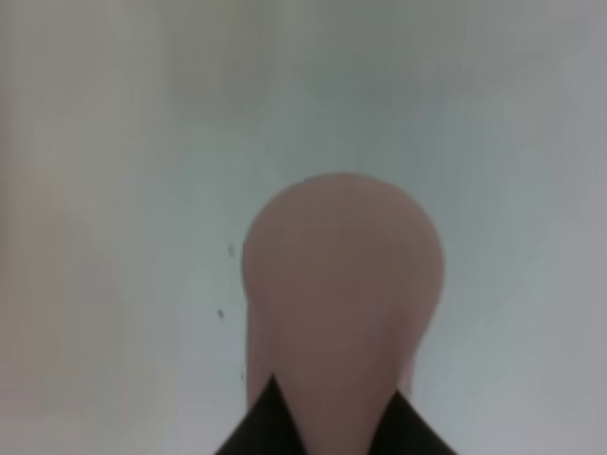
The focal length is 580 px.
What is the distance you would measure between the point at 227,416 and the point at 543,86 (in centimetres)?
21.1

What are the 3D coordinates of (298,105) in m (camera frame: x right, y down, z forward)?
(-0.003, -0.053, 0.249)

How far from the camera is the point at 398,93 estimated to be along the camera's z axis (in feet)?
0.812

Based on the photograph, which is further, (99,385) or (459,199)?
(459,199)

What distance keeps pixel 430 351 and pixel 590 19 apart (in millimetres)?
160

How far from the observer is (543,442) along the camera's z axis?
3.80 inches

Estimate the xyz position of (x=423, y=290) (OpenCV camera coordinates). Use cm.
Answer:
(5.4, 2.9, 26.7)

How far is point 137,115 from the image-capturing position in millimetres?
251

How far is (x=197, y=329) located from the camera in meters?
0.277

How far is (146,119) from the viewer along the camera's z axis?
9.88 inches

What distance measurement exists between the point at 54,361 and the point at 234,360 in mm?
87

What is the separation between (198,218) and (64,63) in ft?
0.281

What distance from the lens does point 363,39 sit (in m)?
0.242

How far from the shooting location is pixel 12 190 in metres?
0.260

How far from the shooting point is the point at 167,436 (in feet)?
0.953

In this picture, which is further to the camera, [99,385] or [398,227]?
[398,227]

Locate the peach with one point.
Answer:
(341, 294)
